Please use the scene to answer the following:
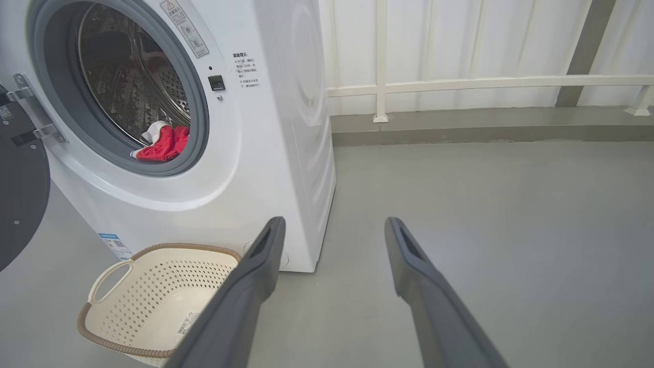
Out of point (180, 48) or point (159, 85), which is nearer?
point (180, 48)

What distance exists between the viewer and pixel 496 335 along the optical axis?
0.444m

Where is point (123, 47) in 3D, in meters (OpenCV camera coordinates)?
(-0.483, -0.322, 0.578)

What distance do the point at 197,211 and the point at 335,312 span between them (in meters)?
0.359

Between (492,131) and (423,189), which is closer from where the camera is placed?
(423,189)

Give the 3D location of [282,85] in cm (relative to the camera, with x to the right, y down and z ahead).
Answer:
(-6.6, -15.1, 38.7)

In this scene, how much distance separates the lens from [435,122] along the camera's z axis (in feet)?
3.633

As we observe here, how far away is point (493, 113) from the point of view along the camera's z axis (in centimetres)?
113.0

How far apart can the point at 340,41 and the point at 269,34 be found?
2.664 feet

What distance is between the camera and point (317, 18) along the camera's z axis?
547 mm

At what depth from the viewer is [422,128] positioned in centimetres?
107.0

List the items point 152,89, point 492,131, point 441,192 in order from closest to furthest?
1. point 152,89
2. point 441,192
3. point 492,131

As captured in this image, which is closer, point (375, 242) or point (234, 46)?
point (234, 46)

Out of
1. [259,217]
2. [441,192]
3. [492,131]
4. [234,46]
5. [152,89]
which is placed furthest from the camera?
[492,131]

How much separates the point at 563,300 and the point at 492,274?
131 millimetres

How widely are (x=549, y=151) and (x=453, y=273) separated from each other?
768 mm

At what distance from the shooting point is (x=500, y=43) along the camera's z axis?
3.172 feet

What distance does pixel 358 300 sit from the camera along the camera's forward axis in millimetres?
536

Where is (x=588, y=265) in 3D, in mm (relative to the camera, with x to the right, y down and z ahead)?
(593, 187, 529)

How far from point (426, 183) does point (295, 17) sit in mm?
664

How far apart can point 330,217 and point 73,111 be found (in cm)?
64.1

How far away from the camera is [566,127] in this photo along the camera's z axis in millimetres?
965

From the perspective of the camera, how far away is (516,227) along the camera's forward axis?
25.57 inches
